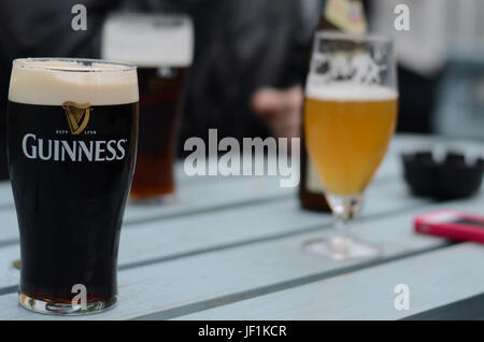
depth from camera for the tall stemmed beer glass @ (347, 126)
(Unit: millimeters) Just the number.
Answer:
930
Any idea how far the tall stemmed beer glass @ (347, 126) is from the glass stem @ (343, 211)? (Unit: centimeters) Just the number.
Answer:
7.1
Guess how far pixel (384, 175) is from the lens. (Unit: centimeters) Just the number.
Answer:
123.6
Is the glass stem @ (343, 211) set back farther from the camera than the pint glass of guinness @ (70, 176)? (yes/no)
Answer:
yes
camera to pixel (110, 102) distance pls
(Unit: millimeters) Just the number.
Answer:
757
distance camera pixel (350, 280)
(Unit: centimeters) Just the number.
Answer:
85.5
